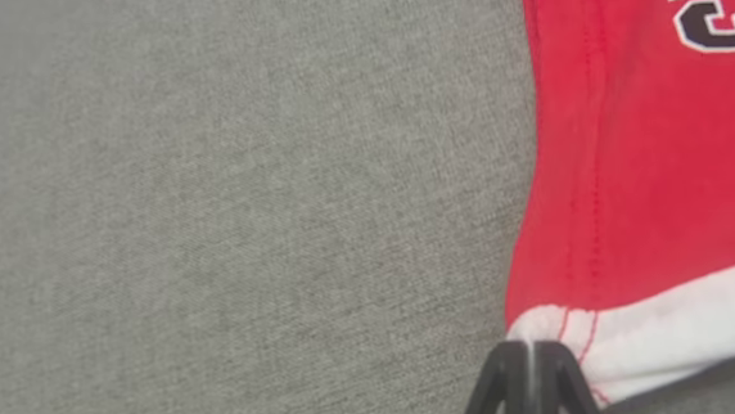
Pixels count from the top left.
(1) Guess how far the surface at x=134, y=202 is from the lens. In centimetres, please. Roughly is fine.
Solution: 20 centimetres or so.
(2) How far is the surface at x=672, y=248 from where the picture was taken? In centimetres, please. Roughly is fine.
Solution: Approximately 11 centimetres.
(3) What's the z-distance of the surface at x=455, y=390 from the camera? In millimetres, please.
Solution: I'd say 132 millimetres.
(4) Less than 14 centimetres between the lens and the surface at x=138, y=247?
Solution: no
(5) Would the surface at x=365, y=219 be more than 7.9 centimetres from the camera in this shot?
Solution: yes
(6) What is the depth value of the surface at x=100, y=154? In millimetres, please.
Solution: I'd estimate 222 millimetres.
